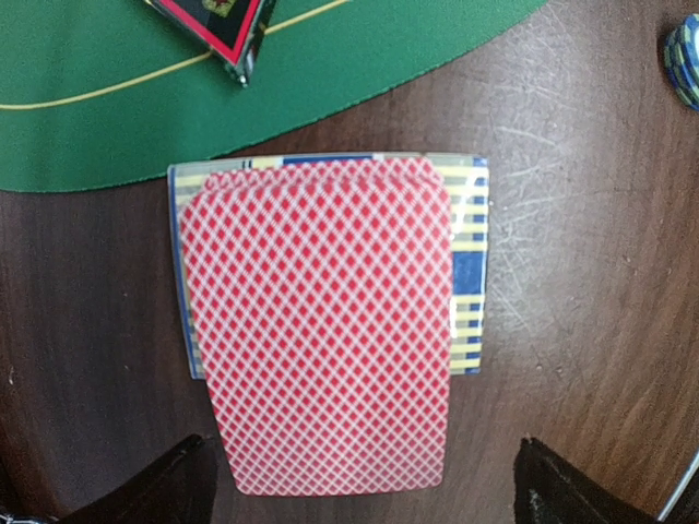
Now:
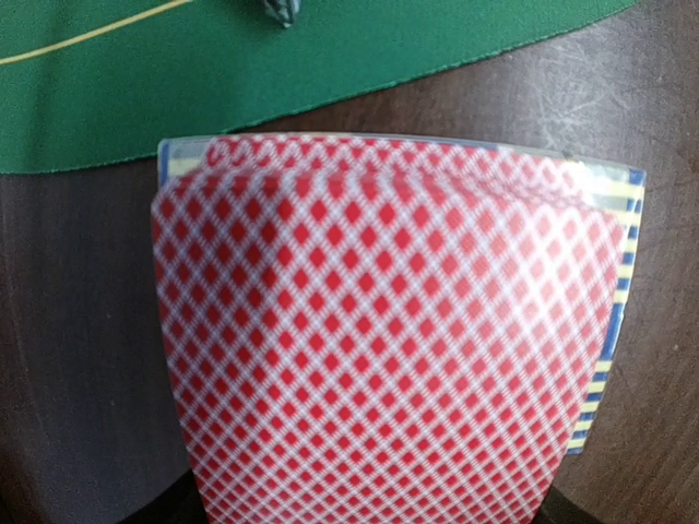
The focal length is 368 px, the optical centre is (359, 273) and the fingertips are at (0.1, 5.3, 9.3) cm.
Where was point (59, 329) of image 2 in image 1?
[84, 309]
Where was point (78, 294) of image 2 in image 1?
[99, 279]
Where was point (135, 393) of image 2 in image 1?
[145, 354]
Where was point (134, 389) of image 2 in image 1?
[144, 351]
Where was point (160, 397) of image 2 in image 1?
[163, 355]
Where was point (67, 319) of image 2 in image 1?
[90, 300]
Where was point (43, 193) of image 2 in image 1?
[54, 206]
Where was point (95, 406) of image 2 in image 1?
[111, 372]
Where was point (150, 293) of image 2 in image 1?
[159, 274]
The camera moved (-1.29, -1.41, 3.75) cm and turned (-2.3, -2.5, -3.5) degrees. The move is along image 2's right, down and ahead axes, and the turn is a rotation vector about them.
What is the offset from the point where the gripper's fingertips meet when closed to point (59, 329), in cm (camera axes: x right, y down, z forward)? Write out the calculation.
Match in image 1: (84, 309)
Lens distortion: too large to triangulate
Depth by eye: about 8.8 cm
Right of the camera: about -9.3 cm
Down from the camera: about 1.8 cm
Offset = (right, down, depth) - fingertips = (-9.3, 1.8, 8.8) - (0.1, 5.3, 9.3) = (-9.4, -3.5, -0.5) cm
If I closed now, would that point be between the fingertips? no
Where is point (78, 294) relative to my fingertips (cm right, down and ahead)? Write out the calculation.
Match in image 1: (99, 279)
Lens distortion: significant, but it mostly cancels in the depth
Without the rotation = (99, 279) rotated by (2.3, 2.5, 3.5) degrees = (123, 249)
Parallax in x = 123 - 78 = 45 px
Pixels from centre = 123 - 359 = -236 px
Depth = (focal length * move right - pixels from centre * move ahead) / parallax = (368 * (-1.29) - (-236) * 3.75) / 45 = (-474.72 - (-885)) / 45 = 410.28 / 45 = 9.1 cm
Right of the camera: about -8.7 cm
Down from the camera: about 0.7 cm
Offset = (right, down, depth) - fingertips = (-8.7, 0.7, 9.1) - (0.1, 5.3, 9.3) = (-8.8, -4.6, -0.2) cm
If I closed now, would that point be between the fingertips? no
